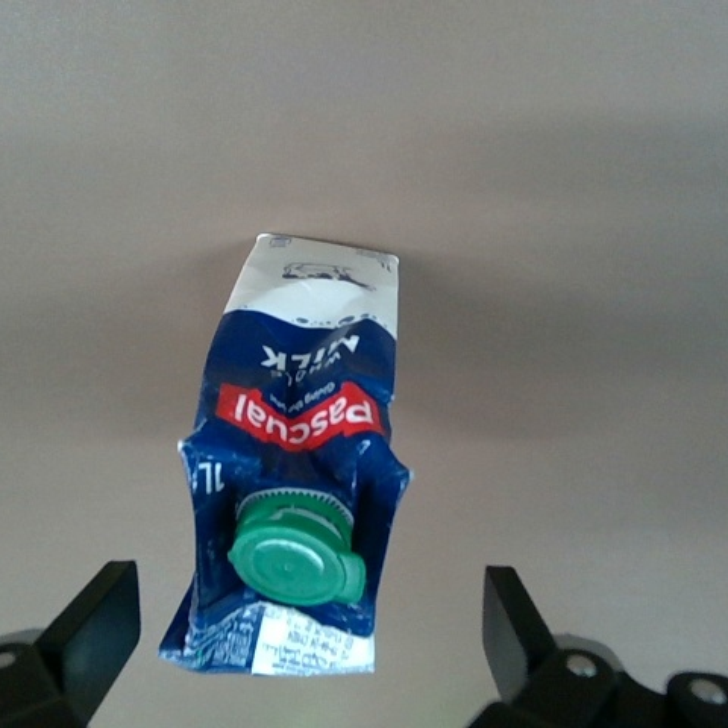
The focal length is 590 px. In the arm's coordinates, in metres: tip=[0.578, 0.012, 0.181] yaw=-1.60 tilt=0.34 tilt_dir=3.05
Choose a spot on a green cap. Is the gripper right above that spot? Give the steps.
Green cap: at (293, 554)
Spot straight below the gripper: (317, 579)
Error right in the picture: about -0.005 m
Error up in the picture: about 0.022 m
Picture right, in the arm's axes = (cos(yaw), sin(yaw)) = (cos(-1.60), sin(-1.60)) = (-0.029, -1.000)
Picture up, in the arm's axes = (-sin(yaw), cos(yaw)) = (1.000, -0.029)
Move = error right * picture right + error up * picture up = -0.005 * (-0.029, -1.000) + 0.022 * (1.000, -0.029) = (0.022, 0.004) m
New position = tip + move = (0.578, 0.012) + (0.022, 0.004) = (0.600, 0.016) m
Distance to move = sqrt(0.022^2 + 0.004^2) = 0.022 m
Lined up (within 0.02 m)? 0.022 >= 0.02, so no
